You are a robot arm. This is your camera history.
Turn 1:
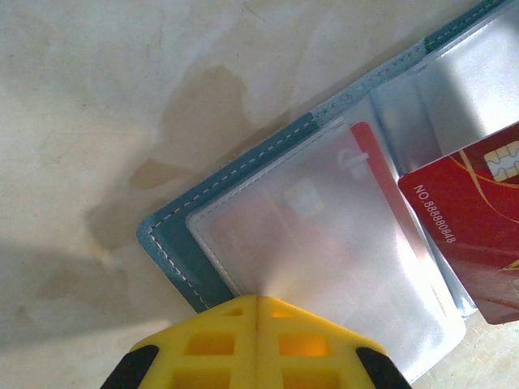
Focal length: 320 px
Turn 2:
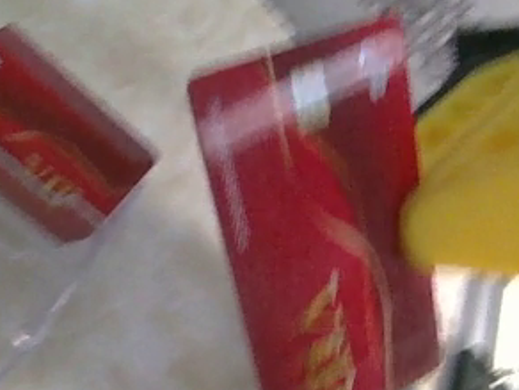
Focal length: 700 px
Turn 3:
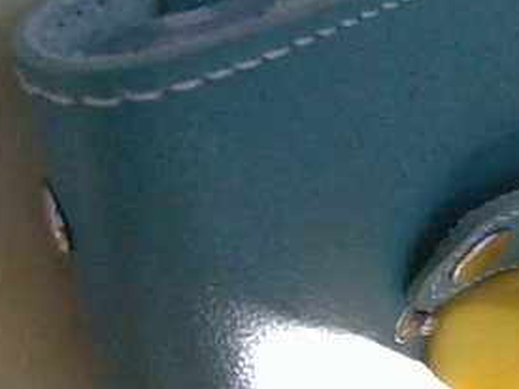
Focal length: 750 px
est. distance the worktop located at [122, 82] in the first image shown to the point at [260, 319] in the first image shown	6.6 centimetres
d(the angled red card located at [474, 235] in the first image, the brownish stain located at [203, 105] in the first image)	9.3 centimetres
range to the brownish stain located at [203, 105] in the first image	8.3 centimetres
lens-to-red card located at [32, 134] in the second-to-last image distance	30.4 centimetres
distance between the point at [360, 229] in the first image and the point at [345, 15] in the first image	6.3 centimetres
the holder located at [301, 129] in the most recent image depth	7.0 centimetres
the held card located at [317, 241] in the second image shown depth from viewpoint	14.5 centimetres
